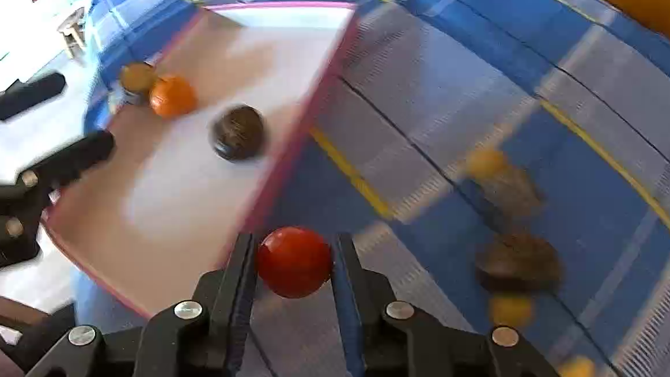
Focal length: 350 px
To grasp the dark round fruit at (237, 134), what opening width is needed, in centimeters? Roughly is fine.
Around 4 centimeters.
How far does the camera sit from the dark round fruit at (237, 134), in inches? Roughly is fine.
Around 10 inches.
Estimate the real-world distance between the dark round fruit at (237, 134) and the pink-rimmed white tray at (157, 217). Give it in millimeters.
Around 92 millimeters.
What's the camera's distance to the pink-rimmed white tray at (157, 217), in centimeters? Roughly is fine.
Around 26 centimeters.
